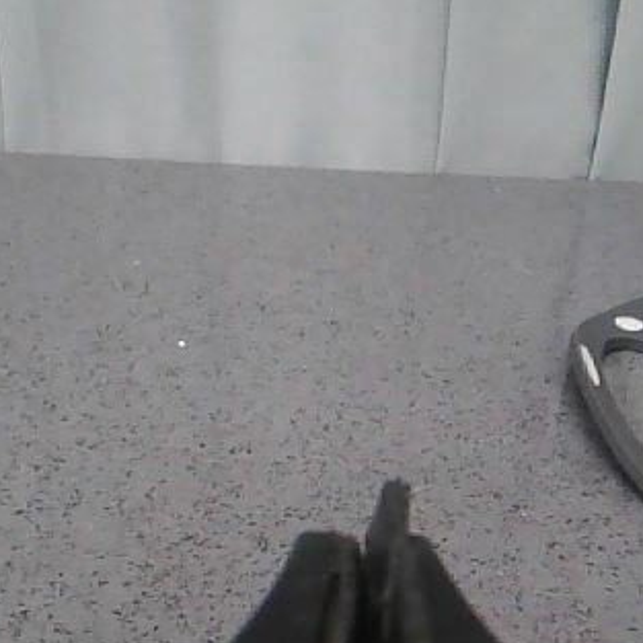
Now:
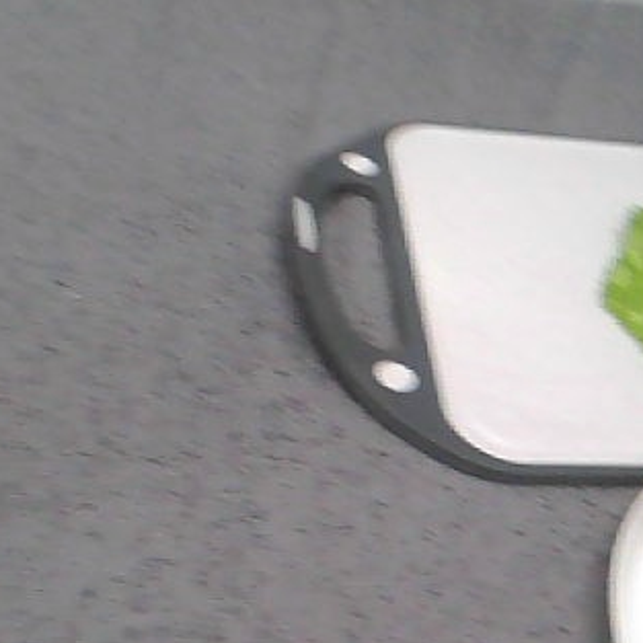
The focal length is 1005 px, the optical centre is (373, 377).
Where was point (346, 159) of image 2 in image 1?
[618, 321]
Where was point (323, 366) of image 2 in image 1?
[626, 489]
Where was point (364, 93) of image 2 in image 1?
[623, 271]
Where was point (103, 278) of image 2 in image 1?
[413, 417]
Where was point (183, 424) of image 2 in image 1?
[502, 535]
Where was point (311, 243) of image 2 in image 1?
[599, 384]
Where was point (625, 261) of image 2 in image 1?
out of view
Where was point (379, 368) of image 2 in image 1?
out of view
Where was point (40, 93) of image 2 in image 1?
[341, 282]
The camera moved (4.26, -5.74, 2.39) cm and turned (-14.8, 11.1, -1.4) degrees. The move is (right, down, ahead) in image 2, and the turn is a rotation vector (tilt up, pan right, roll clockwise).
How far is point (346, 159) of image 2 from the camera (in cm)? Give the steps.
Same point in image 1: (618, 321)
Lens distortion: small
Without the rotation = (618, 321) rotated by (14.8, -11.1, 1.4) degrees = (429, 59)
Disparity in y = 59 − 159 = -100 px
Pixels from centre = 59 − 377 = -318 px
Depth = (focal length × move down − pixels from centre × move ahead) ÷ disparity = (1005 × (-5.74) − (-318) × 2.39) ÷ (-100) = (-5768.7 − (-760.02)) ÷ (-100) = -5008.68 ÷ (-100) = 50.1 cm
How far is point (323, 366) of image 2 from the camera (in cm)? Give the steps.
Same point in image 1: (626, 489)
Lens distortion: small
Without the rotation = (626, 489) rotated by (14.8, -11.1, 1.4) degrees = (426, 231)
Disparity in y = 231 − 366 = -135 px
Pixels from centre = 231 − 377 = -146 px
Depth = (focal length × move down − pixels from centre × move ahead) ÷ disparity = (1005 × (-5.74) − (-146) × 2.39) ÷ (-135) = (-5768.7 − (-348.94)) ÷ (-135) = -5419.76 ÷ (-135) = 40.1 cm
